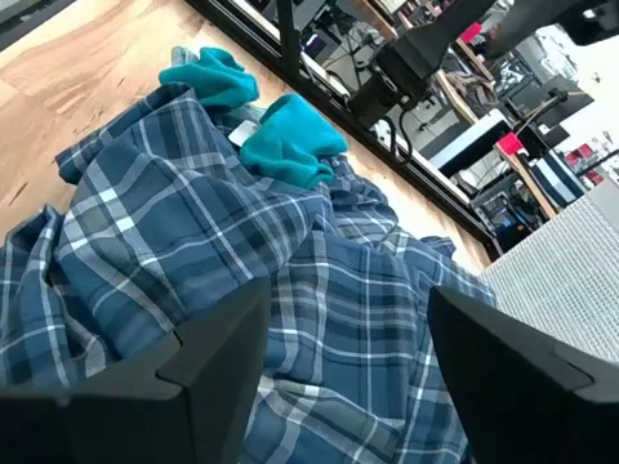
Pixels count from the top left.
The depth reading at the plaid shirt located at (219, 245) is 15.5 centimetres.
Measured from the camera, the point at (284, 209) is 17.0 centimetres away.
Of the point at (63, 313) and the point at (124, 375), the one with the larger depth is the point at (63, 313).
